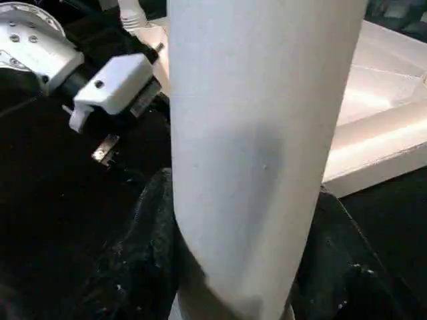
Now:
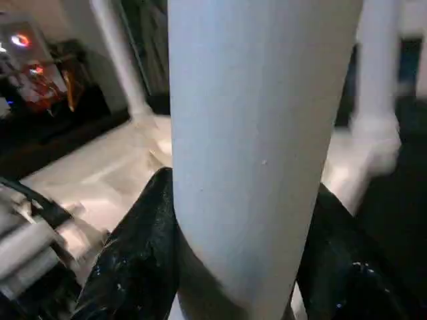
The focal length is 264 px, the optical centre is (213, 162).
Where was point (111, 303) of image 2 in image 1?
on the gripper
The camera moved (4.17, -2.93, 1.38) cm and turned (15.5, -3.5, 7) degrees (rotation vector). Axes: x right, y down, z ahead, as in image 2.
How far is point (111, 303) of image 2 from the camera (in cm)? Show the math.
Same point in image 1: it moves with the camera, so can't triangulate
Depth by eye ≈ 4.8 cm
